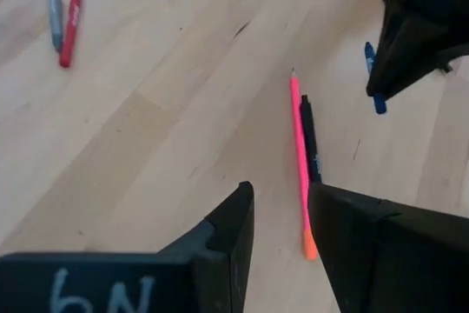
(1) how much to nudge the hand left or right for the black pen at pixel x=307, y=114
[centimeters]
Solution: 4.1cm to the right.
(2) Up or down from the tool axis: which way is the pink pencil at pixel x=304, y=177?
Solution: Down.
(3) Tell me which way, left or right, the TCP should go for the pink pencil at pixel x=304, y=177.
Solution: Right.
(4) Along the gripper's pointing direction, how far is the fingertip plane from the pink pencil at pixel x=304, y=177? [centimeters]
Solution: 13.8cm.
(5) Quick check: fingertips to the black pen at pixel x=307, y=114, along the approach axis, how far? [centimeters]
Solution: 18.1cm.
